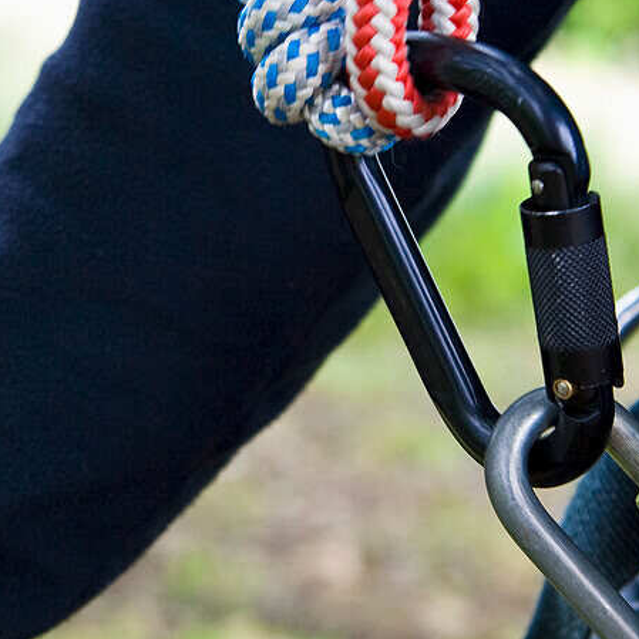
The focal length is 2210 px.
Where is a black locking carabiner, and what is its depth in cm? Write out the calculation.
Location: (548, 265)
Opposite edges: (446, 39), (561, 481)
Apparent size = sqrt((561 - 446)^2 + (481 - 39)^2) = 457 px
True size ≈ 10.5 cm
Depth = focal length * true size / apparent size = 2210 * 10.5 / 457 = 50.8 cm
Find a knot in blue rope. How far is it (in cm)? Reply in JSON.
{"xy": [306, 47], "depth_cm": 52.1}
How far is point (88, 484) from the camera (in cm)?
60.8
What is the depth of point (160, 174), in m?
0.617
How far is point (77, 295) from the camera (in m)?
0.609
